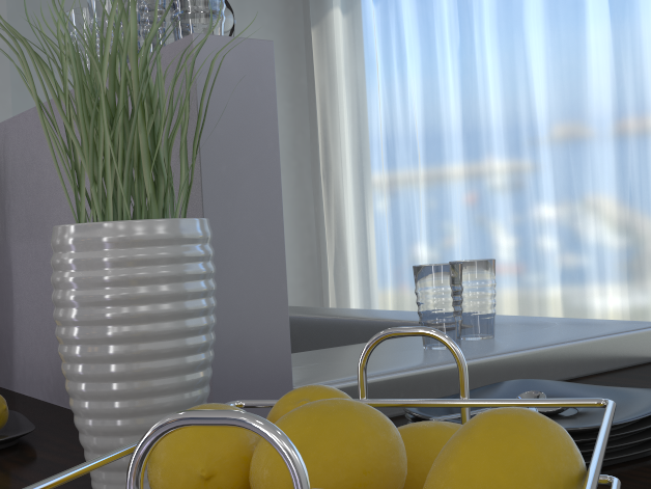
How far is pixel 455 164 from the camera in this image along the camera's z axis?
16.2 ft

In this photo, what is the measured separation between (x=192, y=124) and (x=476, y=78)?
13.1ft

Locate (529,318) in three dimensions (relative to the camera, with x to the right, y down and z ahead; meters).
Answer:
(0.37, 0.13, 1.65)

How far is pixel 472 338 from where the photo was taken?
1.37 meters

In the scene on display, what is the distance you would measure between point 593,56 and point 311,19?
7.48ft

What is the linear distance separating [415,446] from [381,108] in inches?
200

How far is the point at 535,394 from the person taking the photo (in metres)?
0.96

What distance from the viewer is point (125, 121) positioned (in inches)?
33.5

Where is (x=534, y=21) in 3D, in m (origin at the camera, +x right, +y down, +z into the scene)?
(1.02, -1.09, 4.41)

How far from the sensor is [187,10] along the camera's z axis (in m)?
1.05

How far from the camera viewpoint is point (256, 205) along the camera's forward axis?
1.02 m

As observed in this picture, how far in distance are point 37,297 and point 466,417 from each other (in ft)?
3.71

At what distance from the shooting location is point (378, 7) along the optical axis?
535cm

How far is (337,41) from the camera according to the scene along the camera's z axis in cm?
580

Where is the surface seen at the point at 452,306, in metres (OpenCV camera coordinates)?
(0.18, 0.09, 1.28)

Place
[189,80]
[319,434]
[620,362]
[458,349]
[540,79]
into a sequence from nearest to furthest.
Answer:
[319,434] → [458,349] → [189,80] → [620,362] → [540,79]

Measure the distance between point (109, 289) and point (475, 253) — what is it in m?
4.13

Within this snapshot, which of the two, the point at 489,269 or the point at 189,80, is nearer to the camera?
the point at 189,80

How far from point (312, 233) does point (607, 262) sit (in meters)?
2.47

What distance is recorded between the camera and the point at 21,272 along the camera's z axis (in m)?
1.50

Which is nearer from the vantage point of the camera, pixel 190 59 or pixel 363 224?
pixel 190 59

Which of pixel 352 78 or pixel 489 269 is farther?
pixel 352 78

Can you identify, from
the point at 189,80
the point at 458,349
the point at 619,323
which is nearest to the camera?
the point at 458,349
